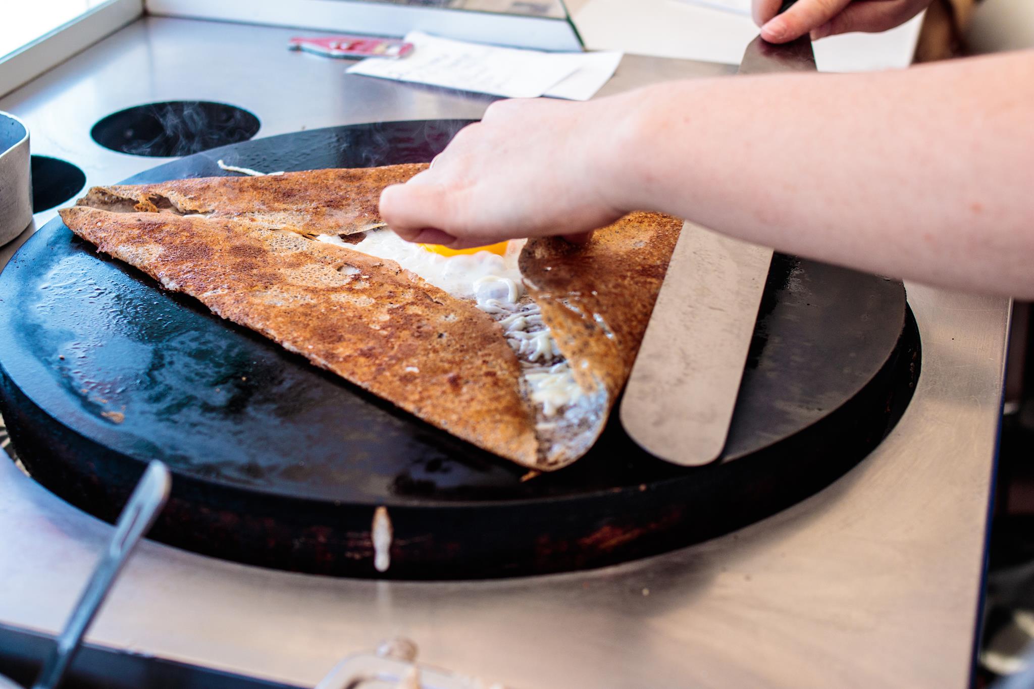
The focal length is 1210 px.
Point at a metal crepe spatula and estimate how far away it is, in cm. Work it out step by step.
Location: (703, 322)
Endpoints: (662, 459), (790, 0)
Apparent size = √((790 − 662)² + (459 − 0)²) = 477 px
Physical size ≈ 18.4 cm
Distance from the camera = focal length × physical size / apparent size = 1210 × 18.4 / 477 = 46.7 cm
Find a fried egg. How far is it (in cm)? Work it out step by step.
Location: (450, 264)
Endpoints: (319, 235), (522, 281)
Apparent size = √((522 − 319)² + (281 − 235)²) = 208 px
Physical size ≈ 9.7 cm
Distance from the camera = focal length × physical size / apparent size = 1210 × 9.7 / 208 = 56.4 cm
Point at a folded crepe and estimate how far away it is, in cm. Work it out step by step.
Location: (397, 315)
Endpoints: (61, 212), (630, 362)
Apparent size = √((630 − 61)² + (362 − 212)²) = 588 px
Physical size ≈ 25.2 cm
Distance from the camera = focal length × physical size / apparent size = 1210 × 25.2 / 588 = 51.9 cm
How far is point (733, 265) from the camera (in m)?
0.50
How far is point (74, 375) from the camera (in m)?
0.48
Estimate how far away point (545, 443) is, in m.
0.45
